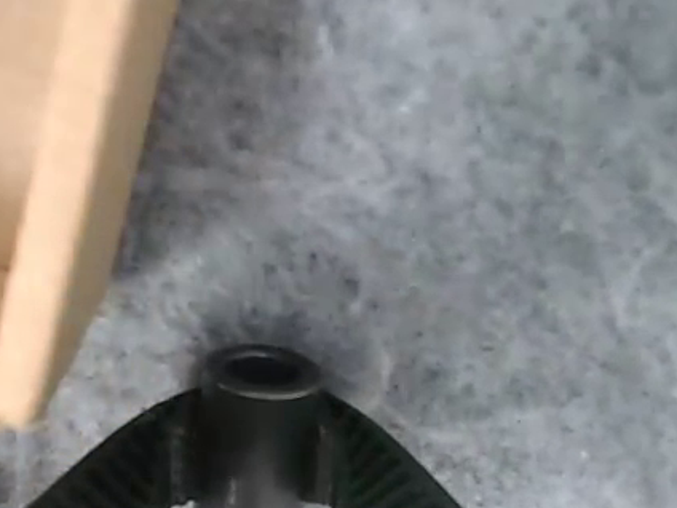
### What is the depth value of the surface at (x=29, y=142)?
About 10.5 cm

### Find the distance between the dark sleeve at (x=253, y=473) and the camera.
About 10.4 cm

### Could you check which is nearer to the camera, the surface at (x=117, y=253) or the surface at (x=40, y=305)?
The surface at (x=40, y=305)

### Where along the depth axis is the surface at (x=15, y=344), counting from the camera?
About 6.8 cm

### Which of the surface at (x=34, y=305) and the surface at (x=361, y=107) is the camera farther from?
The surface at (x=361, y=107)

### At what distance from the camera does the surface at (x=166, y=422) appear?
About 10.6 cm

